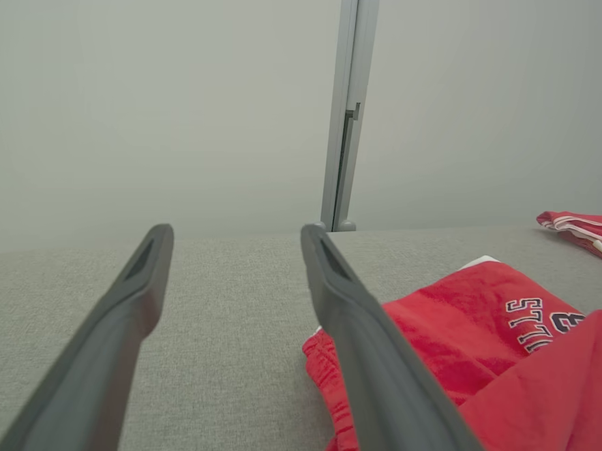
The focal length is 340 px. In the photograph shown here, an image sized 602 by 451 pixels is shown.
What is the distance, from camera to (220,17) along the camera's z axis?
0.565m

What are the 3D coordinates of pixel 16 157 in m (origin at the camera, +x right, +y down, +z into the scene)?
(-0.584, -0.139, 0.591)

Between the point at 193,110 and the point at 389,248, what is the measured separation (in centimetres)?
45.2

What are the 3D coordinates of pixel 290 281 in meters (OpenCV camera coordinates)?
(-0.012, 0.059, 0.357)

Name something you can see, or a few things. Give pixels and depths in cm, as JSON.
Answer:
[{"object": "shorts", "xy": [459, 317], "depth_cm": 29.7}]

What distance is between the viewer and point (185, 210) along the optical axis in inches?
28.44

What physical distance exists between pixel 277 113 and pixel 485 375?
56.3 cm

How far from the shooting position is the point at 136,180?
668 mm

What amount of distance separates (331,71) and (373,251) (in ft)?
1.311

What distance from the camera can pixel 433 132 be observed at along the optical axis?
75.7 cm

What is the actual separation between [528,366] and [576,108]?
0.818 metres

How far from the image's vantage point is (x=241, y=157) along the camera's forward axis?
2.270 feet

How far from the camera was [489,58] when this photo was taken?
706 mm

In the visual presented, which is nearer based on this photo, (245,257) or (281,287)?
(281,287)

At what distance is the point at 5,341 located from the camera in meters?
0.250

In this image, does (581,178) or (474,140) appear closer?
(474,140)

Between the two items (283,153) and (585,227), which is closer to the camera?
(585,227)

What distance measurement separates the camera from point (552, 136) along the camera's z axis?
0.820m
